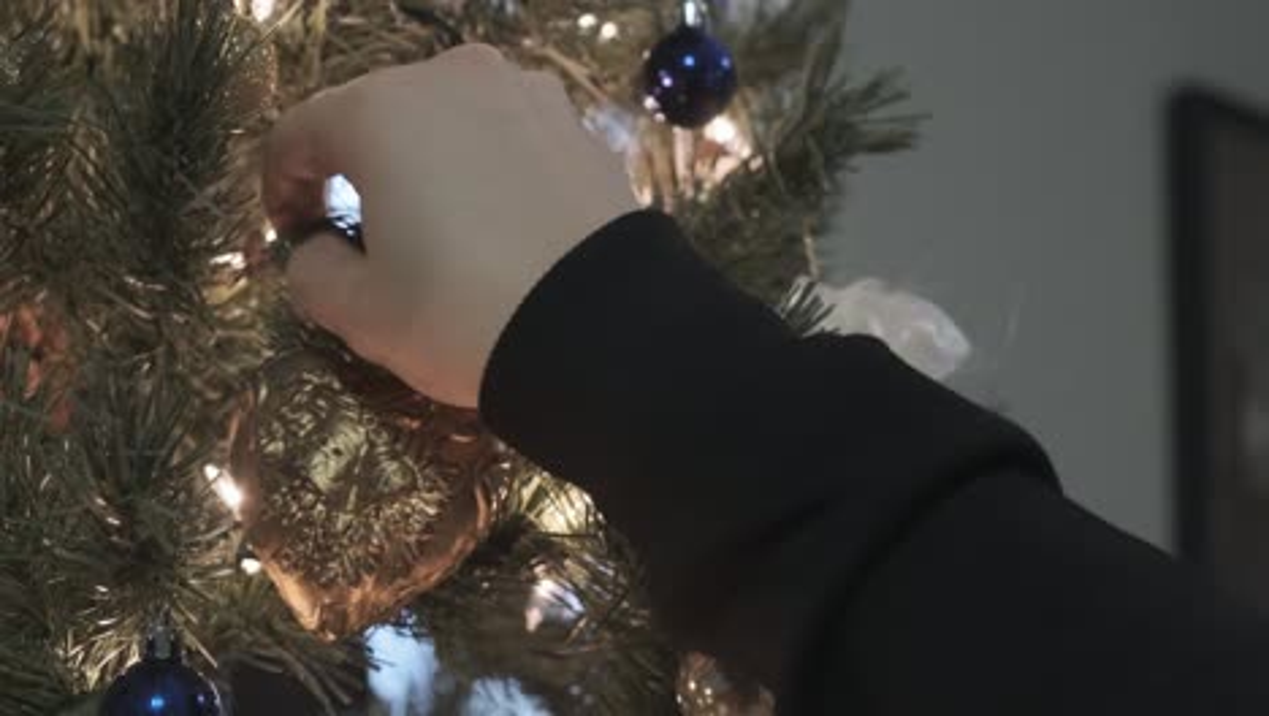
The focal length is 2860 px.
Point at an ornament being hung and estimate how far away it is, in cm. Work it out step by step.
Pixel: (356, 475)
Endpoints: (329, 183), (383, 617)
Size in pixels = sqrt((383 - 329)^2 + (617 - 183)^2) = 437 px
True size ≈ 11.4 cm
Depth = focal length * true size / size in pixels = 2860 * 11.4 / 437 = 74.6 cm
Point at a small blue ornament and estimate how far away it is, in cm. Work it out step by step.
Pixel: (690, 74)
Endpoints: (684, 126), (692, 4)
Size in pixels = sqrt((692 - 684)^2 + (126 - 4)^2) = 122 px
True size ≈ 3.7 cm
Depth = focal length * true size / size in pixels = 2860 * 3.7 / 122 = 86.7 cm
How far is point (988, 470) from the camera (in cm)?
67.0
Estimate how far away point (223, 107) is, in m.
0.728
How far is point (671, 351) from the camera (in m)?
0.687
